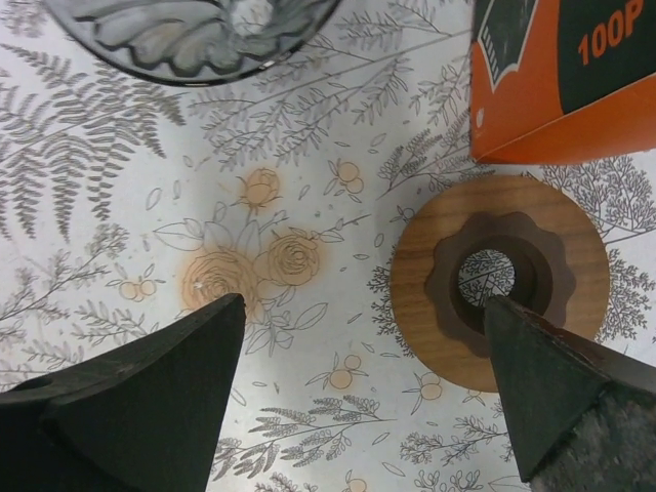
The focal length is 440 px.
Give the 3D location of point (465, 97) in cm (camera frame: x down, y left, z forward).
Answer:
(-7.3, -6.9, 21.5)

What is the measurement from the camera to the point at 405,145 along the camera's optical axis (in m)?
0.219

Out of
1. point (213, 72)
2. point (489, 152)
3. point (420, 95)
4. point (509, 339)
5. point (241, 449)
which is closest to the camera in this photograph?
point (509, 339)

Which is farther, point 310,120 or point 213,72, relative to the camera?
point 310,120

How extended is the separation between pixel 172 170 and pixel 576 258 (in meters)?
0.198

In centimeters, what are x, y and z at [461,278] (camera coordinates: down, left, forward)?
(1.6, -6.8, 22.1)

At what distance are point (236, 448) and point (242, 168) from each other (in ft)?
0.483

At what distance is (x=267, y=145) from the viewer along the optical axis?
0.741 feet

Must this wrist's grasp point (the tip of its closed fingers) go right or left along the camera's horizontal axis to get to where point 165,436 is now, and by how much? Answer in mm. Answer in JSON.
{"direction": "left", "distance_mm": 46}

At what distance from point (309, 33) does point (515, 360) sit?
0.117m

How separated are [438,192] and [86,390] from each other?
7.09 inches

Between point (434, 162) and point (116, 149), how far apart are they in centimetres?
16.1

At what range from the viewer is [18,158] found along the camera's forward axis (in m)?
0.239

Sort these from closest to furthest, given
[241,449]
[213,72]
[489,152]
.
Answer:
[213,72], [489,152], [241,449]

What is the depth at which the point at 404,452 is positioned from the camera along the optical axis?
230mm

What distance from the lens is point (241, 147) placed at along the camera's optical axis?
0.746 ft

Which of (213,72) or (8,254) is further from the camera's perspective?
(8,254)

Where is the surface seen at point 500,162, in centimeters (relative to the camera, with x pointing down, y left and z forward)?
(-3.9, -8.1, 20.3)

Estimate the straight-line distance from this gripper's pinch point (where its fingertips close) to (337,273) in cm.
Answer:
7.9

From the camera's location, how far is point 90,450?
7.1 cm

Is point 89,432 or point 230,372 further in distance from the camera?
point 230,372

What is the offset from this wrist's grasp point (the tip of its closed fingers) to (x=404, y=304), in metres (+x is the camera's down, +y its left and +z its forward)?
(0.007, -0.023, 0.050)

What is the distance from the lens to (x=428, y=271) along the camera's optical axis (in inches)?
7.76

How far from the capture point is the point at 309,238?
0.746 feet

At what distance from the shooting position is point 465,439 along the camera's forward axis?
0.227 m

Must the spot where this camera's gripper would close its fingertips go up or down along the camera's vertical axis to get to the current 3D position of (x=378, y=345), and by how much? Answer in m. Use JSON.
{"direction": "down", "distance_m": 0.032}

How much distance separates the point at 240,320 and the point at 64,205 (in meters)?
0.145
